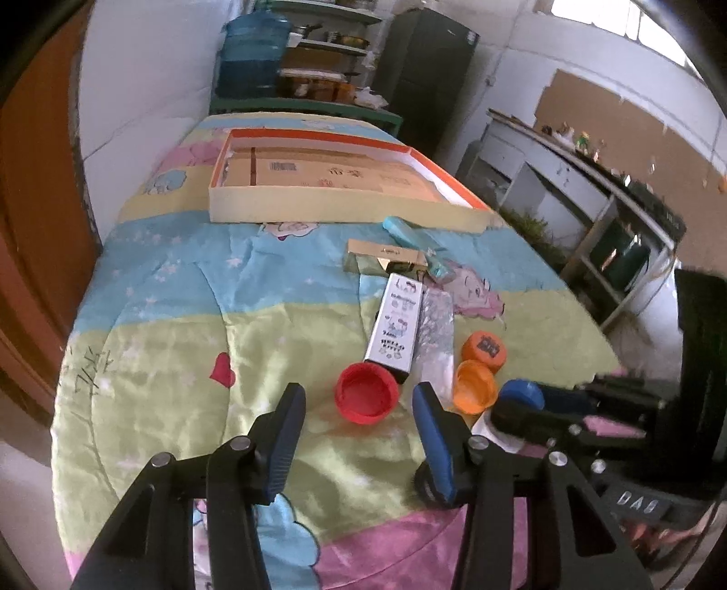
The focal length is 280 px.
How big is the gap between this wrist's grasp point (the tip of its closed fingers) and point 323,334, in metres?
0.041

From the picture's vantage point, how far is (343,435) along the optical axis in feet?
0.397

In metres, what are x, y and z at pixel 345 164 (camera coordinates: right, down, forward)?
(-0.021, -0.213, 0.349)

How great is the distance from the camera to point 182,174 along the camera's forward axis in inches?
9.90

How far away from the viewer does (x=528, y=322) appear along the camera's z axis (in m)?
0.218

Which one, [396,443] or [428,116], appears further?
[428,116]

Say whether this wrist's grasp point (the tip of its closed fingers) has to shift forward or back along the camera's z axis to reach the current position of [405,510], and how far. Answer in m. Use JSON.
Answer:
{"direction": "back", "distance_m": 0.028}

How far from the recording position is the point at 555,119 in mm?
1123

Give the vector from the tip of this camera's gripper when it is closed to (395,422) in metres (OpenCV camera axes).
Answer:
(0.018, 0.019, 0.002)

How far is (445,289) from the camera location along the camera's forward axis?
0.215 meters

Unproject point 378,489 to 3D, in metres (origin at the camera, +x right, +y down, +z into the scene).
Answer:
(0.008, 0.078, 0.107)

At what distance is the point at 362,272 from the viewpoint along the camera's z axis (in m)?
0.201

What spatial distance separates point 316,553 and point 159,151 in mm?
467

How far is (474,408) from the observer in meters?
0.138

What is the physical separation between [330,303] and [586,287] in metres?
1.398

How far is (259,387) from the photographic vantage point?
0.125 metres

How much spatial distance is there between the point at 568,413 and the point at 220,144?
1.718ft

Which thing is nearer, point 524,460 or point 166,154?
point 524,460

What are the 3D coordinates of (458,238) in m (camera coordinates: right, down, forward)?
(0.106, -0.083, 0.276)

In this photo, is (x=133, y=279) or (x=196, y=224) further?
(x=196, y=224)

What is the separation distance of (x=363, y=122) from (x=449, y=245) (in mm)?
694

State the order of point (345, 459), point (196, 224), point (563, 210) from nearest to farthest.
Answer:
1. point (345, 459)
2. point (196, 224)
3. point (563, 210)

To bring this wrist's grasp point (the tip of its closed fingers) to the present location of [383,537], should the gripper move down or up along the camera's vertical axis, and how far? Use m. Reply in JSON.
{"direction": "down", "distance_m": 0.061}

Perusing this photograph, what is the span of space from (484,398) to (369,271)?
0.118m

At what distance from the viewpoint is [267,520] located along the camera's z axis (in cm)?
8.6

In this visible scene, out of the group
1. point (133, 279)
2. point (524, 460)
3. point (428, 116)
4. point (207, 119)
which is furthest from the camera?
point (428, 116)

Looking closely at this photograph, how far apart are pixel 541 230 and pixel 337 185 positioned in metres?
1.424
